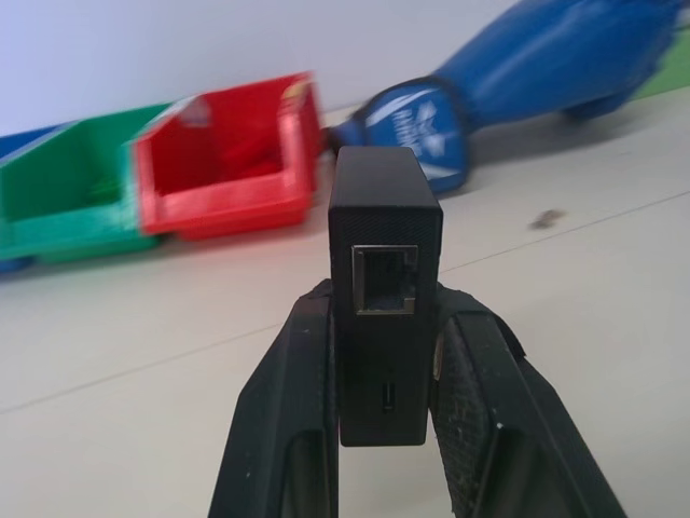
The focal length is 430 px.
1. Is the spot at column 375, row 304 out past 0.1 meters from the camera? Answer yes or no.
No
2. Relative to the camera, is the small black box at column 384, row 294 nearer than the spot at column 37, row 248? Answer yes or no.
Yes
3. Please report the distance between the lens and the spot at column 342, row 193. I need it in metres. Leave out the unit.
0.076
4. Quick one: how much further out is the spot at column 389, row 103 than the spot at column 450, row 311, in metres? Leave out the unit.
0.240
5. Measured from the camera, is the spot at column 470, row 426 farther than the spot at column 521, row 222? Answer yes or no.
No
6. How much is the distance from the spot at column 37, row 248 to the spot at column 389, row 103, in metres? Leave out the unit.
0.293
